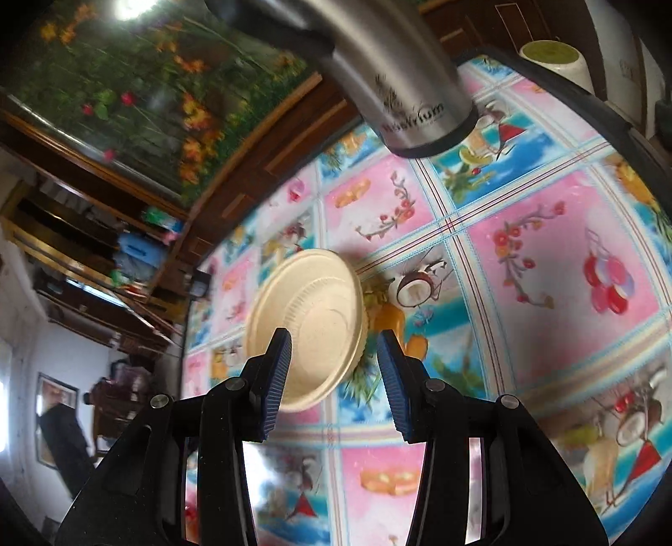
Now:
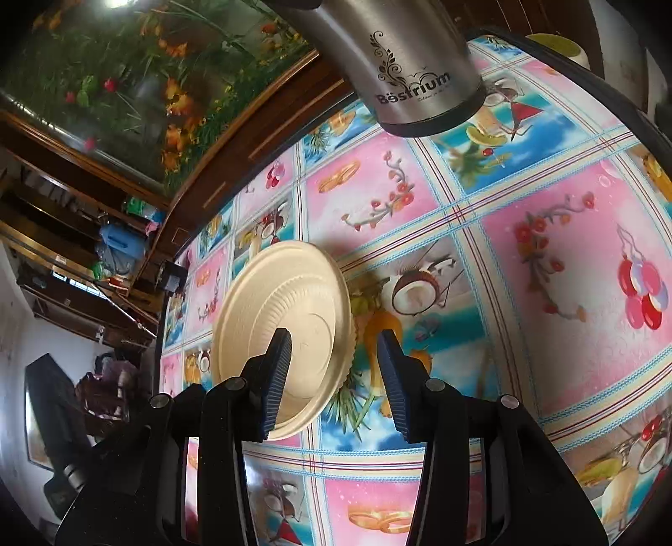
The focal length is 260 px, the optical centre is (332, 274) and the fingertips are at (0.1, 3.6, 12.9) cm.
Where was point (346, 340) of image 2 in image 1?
[359, 330]
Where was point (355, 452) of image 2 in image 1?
[367, 423]
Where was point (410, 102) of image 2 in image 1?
[411, 130]
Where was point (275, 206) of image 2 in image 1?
[297, 218]
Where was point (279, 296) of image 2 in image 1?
[304, 296]
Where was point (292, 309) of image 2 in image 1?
[315, 306]
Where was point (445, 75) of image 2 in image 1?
[439, 106]
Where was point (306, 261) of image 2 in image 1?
[327, 266]
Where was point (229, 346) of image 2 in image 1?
[261, 340]
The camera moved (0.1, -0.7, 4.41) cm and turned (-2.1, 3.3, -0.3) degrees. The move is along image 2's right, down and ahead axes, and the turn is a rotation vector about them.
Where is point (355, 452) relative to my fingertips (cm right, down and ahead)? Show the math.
Match in image 1: (367, 423)
Lens distortion: too large to triangulate
Depth by eye: about 14.2 cm
Right of the camera: about 1.6 cm
Down from the camera: about 11.8 cm
Offset = (right, down, depth) - fingertips = (1.6, 11.8, 14.2) - (0.1, 3.6, 12.9) = (1.5, 8.2, 1.3) cm
Would the fingertips close on that exact spot? no
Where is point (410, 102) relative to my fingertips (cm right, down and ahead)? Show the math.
Match in image 1: (411, 130)
Lens distortion: too large to triangulate
Depth by eye: about 16.7 cm
Right of the camera: about 6.3 cm
Down from the camera: about -13.7 cm
Offset = (right, down, depth) - fingertips = (6.3, -13.7, 16.7) - (0.1, 3.6, 12.9) = (6.2, -17.3, 3.8) cm
Would the fingertips close on that exact spot? no
